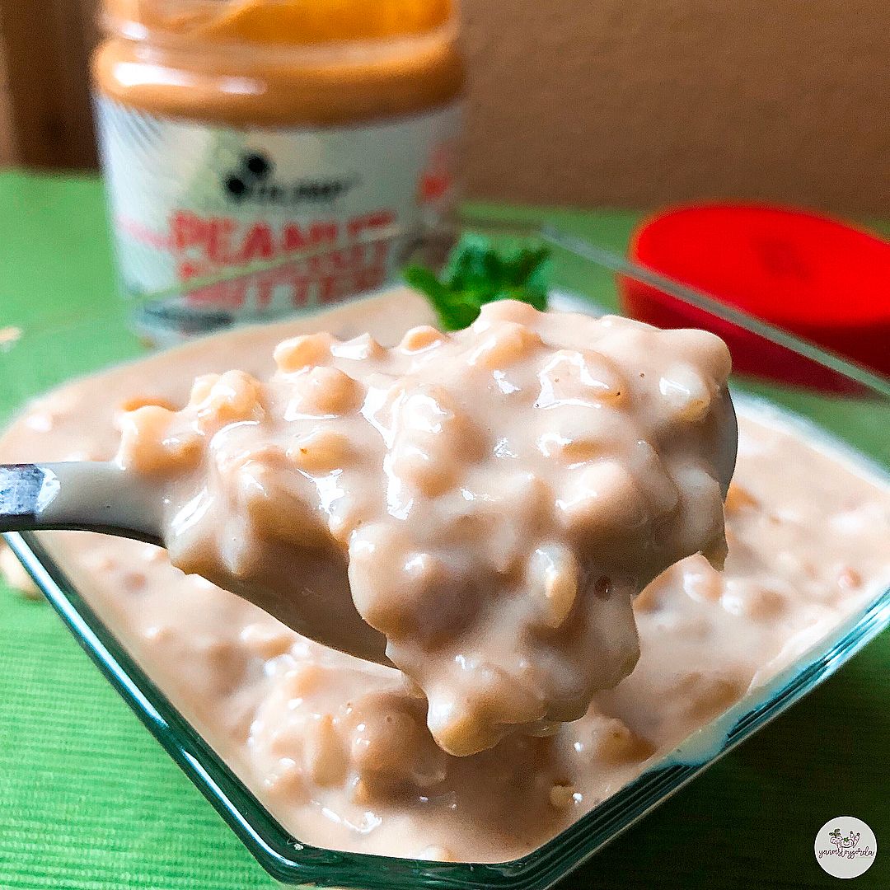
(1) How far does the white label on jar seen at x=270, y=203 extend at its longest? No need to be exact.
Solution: 0.09 metres
